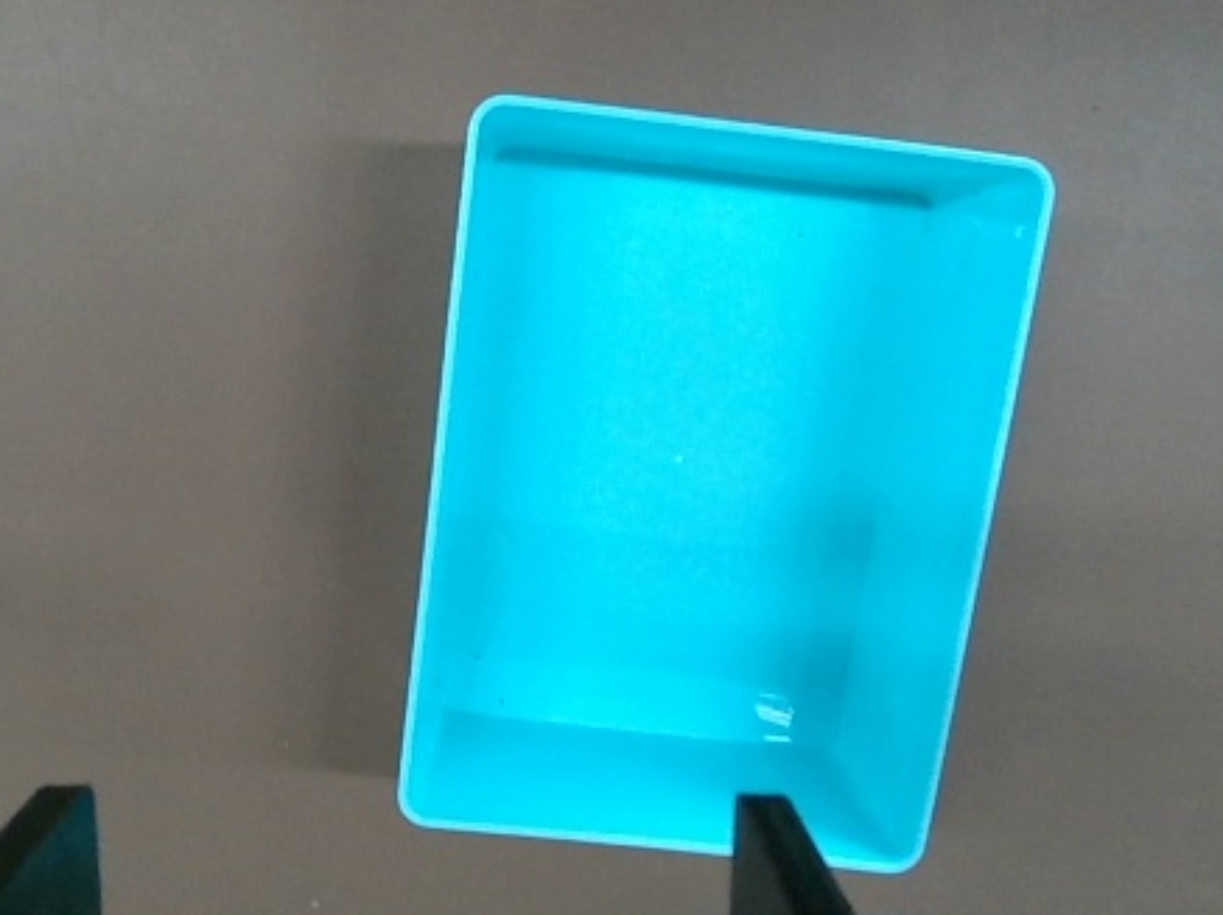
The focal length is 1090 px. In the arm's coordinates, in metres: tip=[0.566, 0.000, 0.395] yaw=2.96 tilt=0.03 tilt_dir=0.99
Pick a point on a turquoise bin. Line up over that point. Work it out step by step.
Turquoise bin: at (734, 337)
Where the gripper would land: (476, 431)
Gap right in the picture ≈ 0.132 m
Gap up in the picture ≈ 0.046 m
Picture right, in the arm's axes = (cos(yaw), sin(yaw)) = (cos(2.96), sin(2.96)) = (-0.984, 0.181)
Picture up, in the arm's axes = (-sin(yaw), cos(yaw)) = (-0.181, -0.984)
Move = gap right * picture right + gap up * picture up = 0.132 * (-0.984, 0.181) + 0.046 * (-0.181, -0.984) = (-0.138, -0.021) m
Goal = tip + move = (0.566, 0.000) + (-0.138, -0.021) = (0.428, -0.021) m
Length of the move = sqrt((-0.138)^2 + (-0.021)^2) = 0.140 m
Lined up before the move (within 0.02 m)? 0.140 >= 0.02, so no
